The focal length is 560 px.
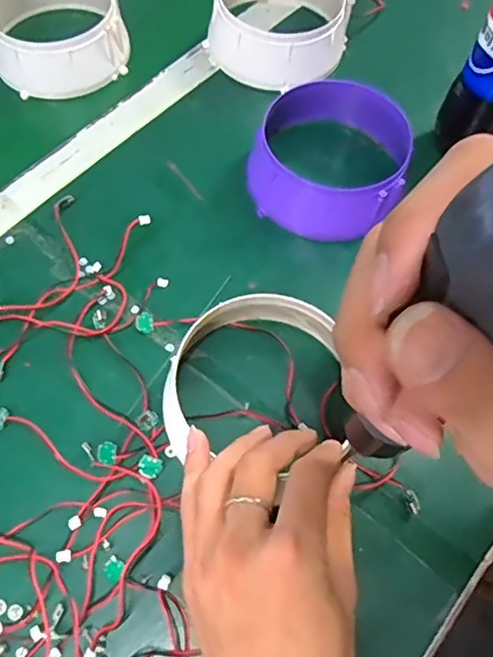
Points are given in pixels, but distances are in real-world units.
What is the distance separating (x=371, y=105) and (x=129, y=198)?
205 millimetres

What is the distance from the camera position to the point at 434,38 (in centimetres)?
56.9

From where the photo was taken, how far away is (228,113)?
19.67 inches

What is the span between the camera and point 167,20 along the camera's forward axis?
3.198 feet

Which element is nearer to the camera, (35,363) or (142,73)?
(35,363)

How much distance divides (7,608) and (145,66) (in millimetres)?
923

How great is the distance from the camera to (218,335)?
394 mm

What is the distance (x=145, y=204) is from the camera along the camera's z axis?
43.9 centimetres

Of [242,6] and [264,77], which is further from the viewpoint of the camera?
[242,6]

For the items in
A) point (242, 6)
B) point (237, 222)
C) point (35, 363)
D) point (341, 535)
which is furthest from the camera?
point (242, 6)

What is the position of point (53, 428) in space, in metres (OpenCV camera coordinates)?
(-0.125, 0.064, 0.360)

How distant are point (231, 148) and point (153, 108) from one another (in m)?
0.077

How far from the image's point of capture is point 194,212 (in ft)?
1.449

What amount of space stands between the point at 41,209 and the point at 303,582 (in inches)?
13.31

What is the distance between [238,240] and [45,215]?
153 millimetres

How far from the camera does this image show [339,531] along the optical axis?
0.928 feet

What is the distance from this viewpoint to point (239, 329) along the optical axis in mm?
395

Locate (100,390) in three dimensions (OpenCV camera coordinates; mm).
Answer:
(-97, 41, 372)

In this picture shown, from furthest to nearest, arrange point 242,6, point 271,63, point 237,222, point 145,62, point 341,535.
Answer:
point 145,62
point 242,6
point 271,63
point 237,222
point 341,535

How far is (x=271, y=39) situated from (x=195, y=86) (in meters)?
0.077

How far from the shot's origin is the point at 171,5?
0.970m

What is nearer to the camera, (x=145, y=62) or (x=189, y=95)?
(x=189, y=95)

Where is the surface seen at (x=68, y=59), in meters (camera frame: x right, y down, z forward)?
(-0.153, -0.231, 0.476)
